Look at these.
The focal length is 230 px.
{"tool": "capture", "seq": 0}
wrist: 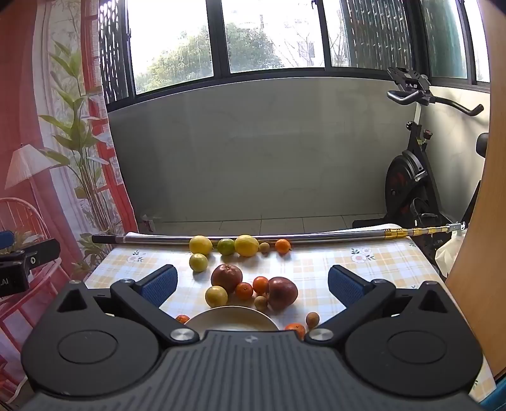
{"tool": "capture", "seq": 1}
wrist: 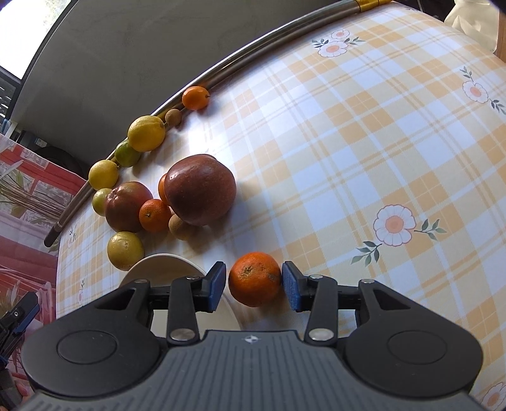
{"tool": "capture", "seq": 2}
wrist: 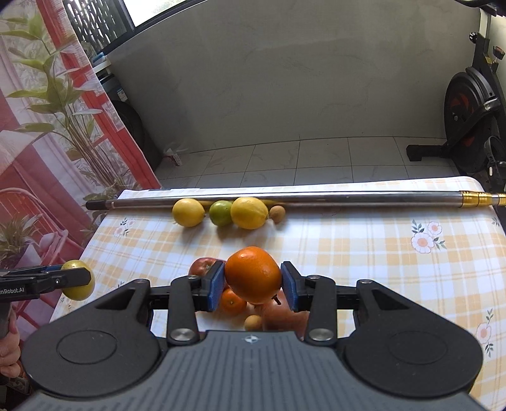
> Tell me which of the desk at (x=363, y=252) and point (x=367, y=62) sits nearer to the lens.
the desk at (x=363, y=252)
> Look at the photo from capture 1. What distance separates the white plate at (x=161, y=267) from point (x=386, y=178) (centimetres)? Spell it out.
twenty-two centimetres
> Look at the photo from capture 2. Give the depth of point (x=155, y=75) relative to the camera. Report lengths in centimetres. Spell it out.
one hundred twenty-eight centimetres
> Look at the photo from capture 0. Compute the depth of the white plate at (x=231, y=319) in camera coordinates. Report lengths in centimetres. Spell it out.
forty-two centimetres
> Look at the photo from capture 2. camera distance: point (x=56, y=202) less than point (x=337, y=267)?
no
